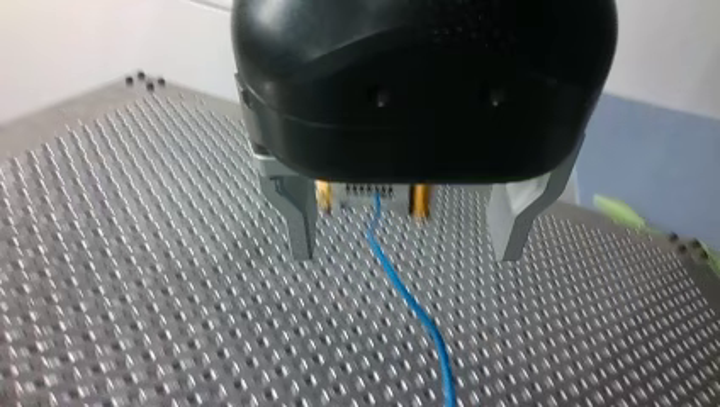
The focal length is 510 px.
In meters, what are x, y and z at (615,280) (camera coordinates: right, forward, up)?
(0.269, 0.554, -0.070)

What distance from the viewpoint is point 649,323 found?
1.630 feet

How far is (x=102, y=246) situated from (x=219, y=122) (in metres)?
0.292

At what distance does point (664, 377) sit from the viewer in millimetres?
431

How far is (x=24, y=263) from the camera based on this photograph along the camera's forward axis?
36.2 centimetres

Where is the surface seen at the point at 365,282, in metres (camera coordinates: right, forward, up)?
(0.001, 0.440, -0.058)

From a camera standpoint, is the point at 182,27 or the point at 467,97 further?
the point at 182,27

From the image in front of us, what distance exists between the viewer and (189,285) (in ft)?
1.262

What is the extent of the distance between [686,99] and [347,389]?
1.048 metres

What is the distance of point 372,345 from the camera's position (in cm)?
37.8

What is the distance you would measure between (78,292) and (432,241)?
0.318m

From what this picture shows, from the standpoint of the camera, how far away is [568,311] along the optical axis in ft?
1.570

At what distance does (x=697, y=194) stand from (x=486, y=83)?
0.925 meters

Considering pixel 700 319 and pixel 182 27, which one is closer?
pixel 700 319

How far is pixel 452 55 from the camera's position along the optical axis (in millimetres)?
75

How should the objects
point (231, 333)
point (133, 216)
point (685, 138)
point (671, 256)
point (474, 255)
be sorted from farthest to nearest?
point (685, 138) > point (671, 256) > point (474, 255) > point (133, 216) > point (231, 333)

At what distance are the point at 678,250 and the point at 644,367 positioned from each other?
297 mm

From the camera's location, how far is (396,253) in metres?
0.492

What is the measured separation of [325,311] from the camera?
1.309 feet

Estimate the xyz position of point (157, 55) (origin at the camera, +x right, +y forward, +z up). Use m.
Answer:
(-0.365, 0.914, 0.282)

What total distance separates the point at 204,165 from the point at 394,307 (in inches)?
10.49

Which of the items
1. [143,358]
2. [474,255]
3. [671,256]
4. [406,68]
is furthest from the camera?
[671,256]

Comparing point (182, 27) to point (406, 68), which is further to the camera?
point (182, 27)
